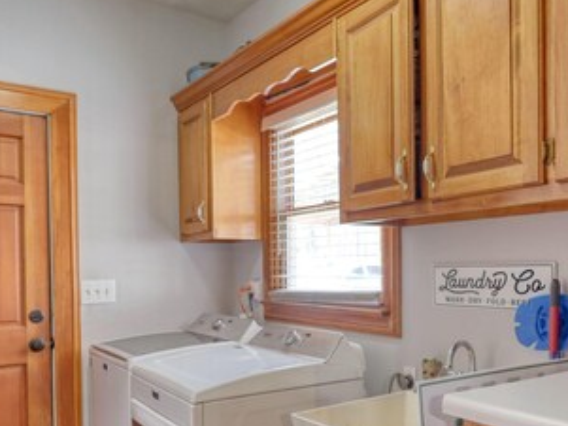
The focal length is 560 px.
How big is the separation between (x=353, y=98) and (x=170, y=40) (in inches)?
70.7

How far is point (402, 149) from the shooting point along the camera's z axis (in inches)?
62.2

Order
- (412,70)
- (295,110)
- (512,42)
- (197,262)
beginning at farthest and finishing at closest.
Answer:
(197,262)
(295,110)
(412,70)
(512,42)

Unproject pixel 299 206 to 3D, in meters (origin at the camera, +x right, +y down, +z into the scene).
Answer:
(0.09, -0.03, 2.71)

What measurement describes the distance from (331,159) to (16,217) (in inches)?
60.1

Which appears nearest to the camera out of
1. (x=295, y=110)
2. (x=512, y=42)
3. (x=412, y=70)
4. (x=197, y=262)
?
(x=512, y=42)

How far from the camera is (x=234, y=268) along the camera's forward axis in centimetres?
328

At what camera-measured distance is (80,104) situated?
9.92 ft

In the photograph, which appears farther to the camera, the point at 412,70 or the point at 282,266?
the point at 282,266

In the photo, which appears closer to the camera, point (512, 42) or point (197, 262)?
point (512, 42)

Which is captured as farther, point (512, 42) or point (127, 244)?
point (127, 244)

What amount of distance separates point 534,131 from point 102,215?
2330 millimetres

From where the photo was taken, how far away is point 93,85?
3.07m

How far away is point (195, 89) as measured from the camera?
2934 mm

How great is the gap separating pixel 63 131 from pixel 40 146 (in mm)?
127

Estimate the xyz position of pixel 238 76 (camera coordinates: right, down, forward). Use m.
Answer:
(-0.18, -0.58, 2.54)

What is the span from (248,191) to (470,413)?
2006mm

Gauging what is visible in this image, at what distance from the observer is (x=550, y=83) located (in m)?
1.20

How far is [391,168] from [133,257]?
73.1 inches

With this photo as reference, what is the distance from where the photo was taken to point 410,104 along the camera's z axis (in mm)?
1572

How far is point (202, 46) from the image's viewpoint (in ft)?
11.1

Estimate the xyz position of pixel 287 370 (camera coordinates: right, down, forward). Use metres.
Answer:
(0.02, 0.53, 1.86)

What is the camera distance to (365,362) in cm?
209
